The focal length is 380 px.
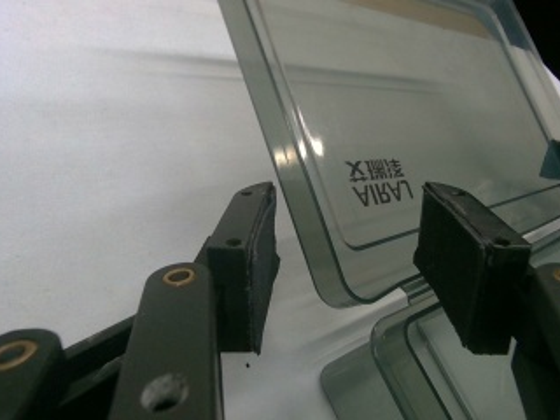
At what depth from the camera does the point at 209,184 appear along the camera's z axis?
0.132 m

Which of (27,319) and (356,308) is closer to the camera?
(27,319)

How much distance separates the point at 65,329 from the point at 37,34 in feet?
0.350

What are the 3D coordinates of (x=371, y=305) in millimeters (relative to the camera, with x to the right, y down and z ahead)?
(32, 33, 128)

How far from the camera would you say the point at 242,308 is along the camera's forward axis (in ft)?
0.230

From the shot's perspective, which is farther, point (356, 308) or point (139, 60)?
point (139, 60)

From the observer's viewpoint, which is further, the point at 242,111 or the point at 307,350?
the point at 242,111

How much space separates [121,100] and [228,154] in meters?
0.041

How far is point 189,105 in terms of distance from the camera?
149mm

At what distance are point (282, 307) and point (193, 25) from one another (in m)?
0.137

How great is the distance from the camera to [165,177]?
0.415ft

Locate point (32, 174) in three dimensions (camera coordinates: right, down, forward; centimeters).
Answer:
(-6.8, -1.0, 11.0)

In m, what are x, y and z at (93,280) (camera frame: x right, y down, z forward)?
(-0.047, 0.018, 0.101)

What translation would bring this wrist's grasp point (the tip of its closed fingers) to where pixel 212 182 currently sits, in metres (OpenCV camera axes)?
(-0.042, -0.011, 0.022)

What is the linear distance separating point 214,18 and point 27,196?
128 millimetres

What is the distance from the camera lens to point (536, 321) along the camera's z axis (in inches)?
2.28

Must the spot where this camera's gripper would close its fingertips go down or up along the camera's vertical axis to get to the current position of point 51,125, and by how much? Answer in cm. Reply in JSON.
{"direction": "up", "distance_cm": 2.8}

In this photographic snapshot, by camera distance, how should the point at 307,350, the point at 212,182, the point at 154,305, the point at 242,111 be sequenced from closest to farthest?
the point at 154,305, the point at 307,350, the point at 212,182, the point at 242,111

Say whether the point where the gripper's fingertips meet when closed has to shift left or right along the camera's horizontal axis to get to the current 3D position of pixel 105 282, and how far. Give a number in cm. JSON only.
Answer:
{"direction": "left", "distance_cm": 6.3}

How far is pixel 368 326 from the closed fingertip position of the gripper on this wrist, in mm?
42

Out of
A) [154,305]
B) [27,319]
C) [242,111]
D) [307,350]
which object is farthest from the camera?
[242,111]

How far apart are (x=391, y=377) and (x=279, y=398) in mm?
36

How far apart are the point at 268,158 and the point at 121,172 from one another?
5.4 centimetres

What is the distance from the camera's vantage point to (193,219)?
122 mm

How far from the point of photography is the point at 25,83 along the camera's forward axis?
12.6cm

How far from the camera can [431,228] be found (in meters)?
0.087

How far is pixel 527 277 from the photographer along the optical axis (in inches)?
2.48
